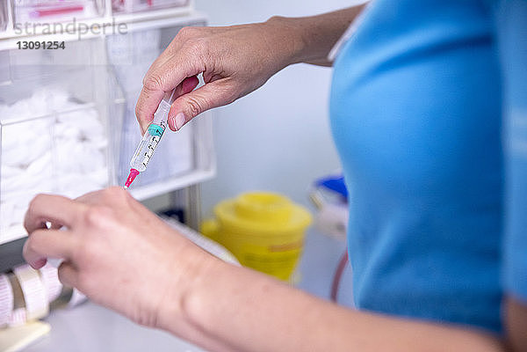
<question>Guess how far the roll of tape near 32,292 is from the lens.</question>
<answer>Around 47.1 inches.</answer>
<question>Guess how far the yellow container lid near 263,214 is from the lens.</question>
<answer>Around 57.4 inches.</answer>
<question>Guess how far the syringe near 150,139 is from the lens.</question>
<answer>Around 37.3 inches.</answer>
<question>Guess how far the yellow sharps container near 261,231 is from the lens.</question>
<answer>Around 56.6 inches.</answer>
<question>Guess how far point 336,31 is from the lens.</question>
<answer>Around 39.7 inches.</answer>
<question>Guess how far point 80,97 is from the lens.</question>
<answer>Around 47.0 inches.</answer>
